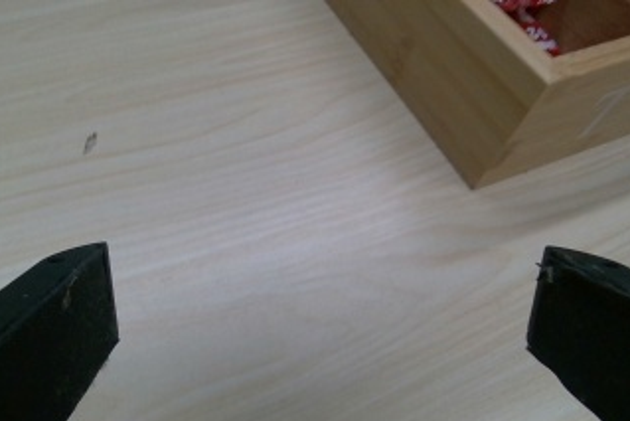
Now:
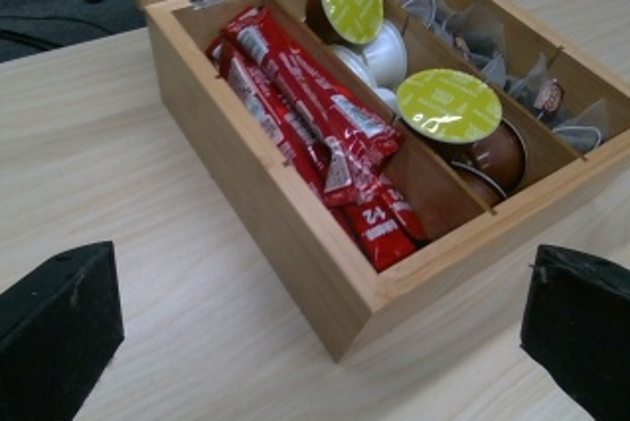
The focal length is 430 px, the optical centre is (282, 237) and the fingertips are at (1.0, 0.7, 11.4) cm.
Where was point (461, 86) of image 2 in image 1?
out of view
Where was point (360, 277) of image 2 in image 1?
[533, 57]
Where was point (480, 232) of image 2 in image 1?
out of view
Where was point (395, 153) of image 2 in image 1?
out of view
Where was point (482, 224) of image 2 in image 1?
out of view
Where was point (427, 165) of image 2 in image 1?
out of view
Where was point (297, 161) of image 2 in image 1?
out of view
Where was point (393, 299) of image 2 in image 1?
[569, 77]
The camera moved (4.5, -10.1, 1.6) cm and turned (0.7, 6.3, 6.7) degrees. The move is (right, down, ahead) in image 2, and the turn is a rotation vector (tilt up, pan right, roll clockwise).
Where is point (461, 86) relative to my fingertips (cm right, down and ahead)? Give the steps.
Match in image 1: out of view, so can't triangulate
Estimated depth ≈ 22.6 cm
Right of the camera = (x - centre x) × depth / focal length = (461 - 282) × 22.6 / 430 = 9.4 cm
Down from the camera = (y - centre y) × depth / focal length = (86 - 237) × 22.6 / 430 = -7.9 cm
Offset = (right, down, depth) - fingertips = (9.4, -7.9, 22.6) - (1.0, 0.7, 11.4) = (8.4, -8.6, 11.2) cm
Would the fingertips close on that exact spot? no
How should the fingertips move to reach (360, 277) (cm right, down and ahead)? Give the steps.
Match in image 1: (533, 57)
Lens distortion: small
Without the rotation = (533, 57) rotated by (-0.7, -6.3, -6.7) degrees = (452, 49)
Parallax in y = 49 - 277 = -228 px
Pixels from centre = 49 - 237 = -188 px
Depth = (focal length × move down - pixels from centre × move ahead) / parallax = (430 × (-10.1) - (-188) × 1.6) / (-228) = (-4343 - (-300.8)) / (-228) = -4042.2 / (-228) = 17.7 cm
Right of the camera = (x - centre x) × depth / focal length = (360 - 282) × 17.7 / 430 = 3.2 cm
Down from the camera = (y - centre y) × depth / focal length = (277 - 237) × 17.7 / 430 = 1.6 cm
Offset = (right, down, depth) - fingertips = (3.2, 1.6, 17.7) - (1.0, 0.7, 11.4) = (2.2, 0.9, 6.3) cm
Would the fingertips close on that exact spot? no
